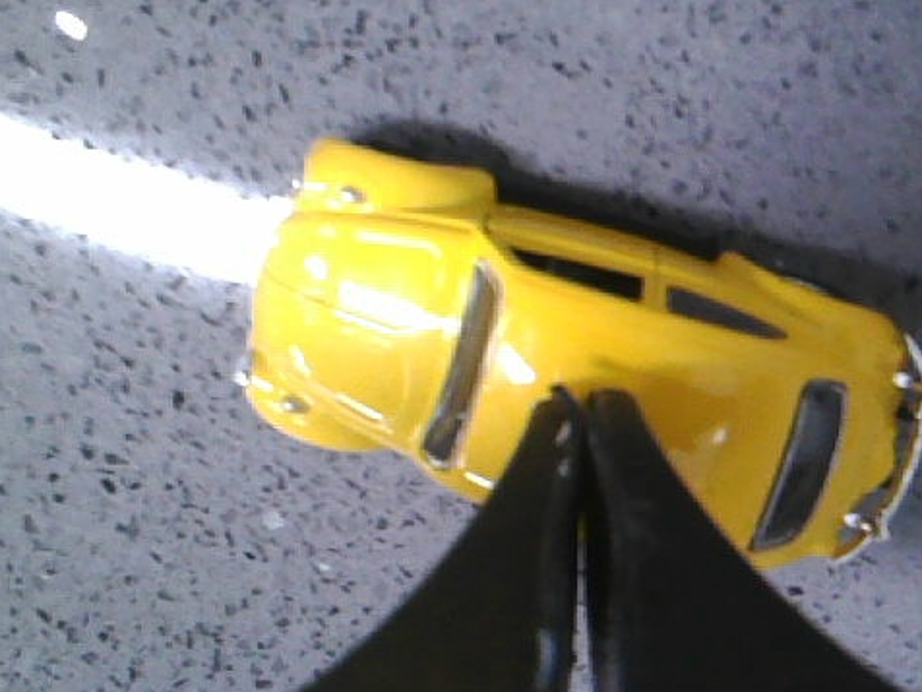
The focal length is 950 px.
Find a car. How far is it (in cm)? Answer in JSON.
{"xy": [421, 305], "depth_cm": 13.1}
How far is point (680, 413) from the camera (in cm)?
12.6
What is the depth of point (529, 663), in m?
0.064
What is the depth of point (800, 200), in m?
0.161
